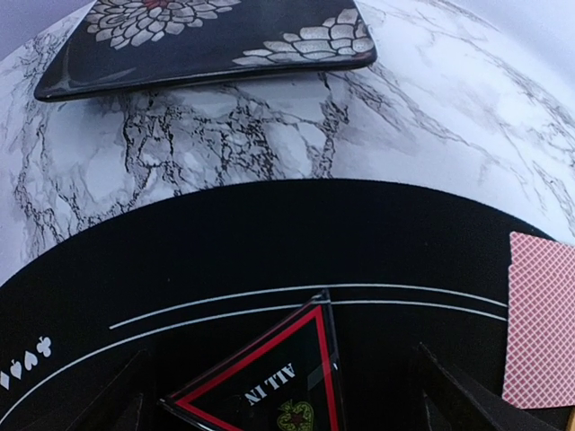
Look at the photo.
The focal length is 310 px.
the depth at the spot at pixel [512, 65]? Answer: 0.188 metres, roughly.
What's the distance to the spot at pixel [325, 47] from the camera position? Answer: The depth is 0.154 metres.
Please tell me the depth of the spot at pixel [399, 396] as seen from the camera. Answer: Maybe 0.091 metres.
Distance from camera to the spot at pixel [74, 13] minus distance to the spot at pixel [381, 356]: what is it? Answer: 0.130 metres farther.
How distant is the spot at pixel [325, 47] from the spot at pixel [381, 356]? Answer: Roughly 0.154 metres in a straight line.
